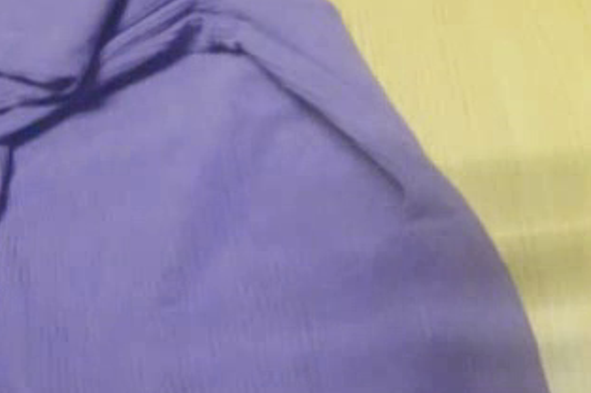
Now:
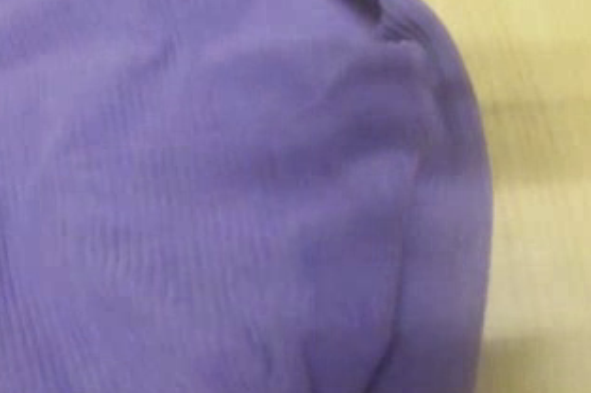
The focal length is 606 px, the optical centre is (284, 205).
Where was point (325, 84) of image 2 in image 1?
[347, 244]
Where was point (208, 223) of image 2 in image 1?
[246, 359]
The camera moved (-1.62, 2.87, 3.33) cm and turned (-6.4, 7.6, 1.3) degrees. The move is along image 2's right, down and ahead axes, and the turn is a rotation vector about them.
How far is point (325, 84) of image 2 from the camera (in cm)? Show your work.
Match in image 1: (347, 244)
Lens distortion: too large to triangulate
Depth: about 15.7 cm
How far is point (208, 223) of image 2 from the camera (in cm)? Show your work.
Match in image 1: (246, 359)
Lens distortion: too large to triangulate
Depth: about 15.1 cm
